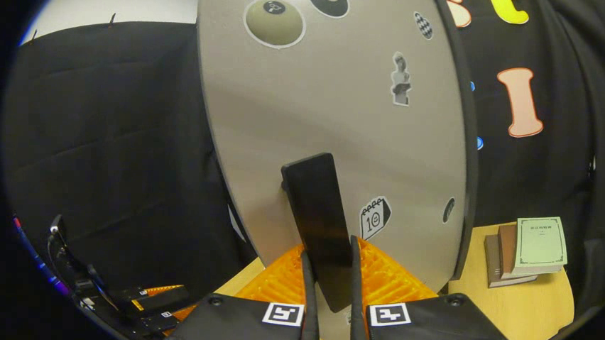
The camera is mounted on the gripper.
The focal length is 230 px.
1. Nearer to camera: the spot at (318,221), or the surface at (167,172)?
The spot at (318,221).
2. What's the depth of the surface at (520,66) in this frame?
About 0.42 meters.
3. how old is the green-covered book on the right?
Can't tell its age from the photo.
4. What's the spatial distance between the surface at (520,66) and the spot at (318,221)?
About 0.88 meters.
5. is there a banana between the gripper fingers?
No, a black bar-shaped object.
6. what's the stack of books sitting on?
The books are on a light wood-coloured surface.
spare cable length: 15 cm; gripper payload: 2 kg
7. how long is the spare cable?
15 cm
